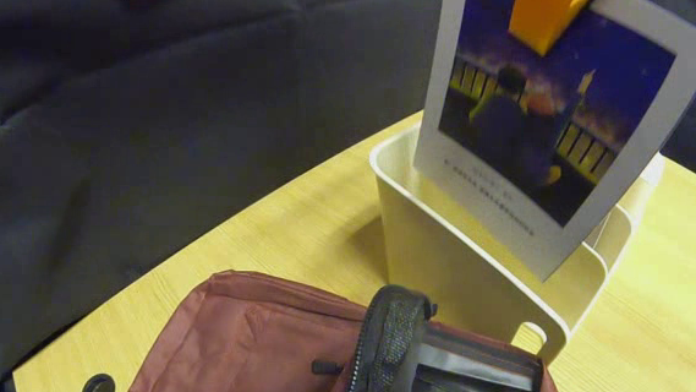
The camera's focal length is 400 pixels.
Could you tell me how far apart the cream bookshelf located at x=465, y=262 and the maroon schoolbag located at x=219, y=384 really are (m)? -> The distance is about 0.252 m.
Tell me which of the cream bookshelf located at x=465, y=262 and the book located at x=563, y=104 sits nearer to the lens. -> The book.
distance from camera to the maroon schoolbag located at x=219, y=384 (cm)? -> Close to 29.8 cm.
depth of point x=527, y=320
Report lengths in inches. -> Estimated at 11.4 in.
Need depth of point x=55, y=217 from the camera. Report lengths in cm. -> That's 35.7 cm.
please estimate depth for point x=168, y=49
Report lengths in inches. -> Approximately 14.1 in.
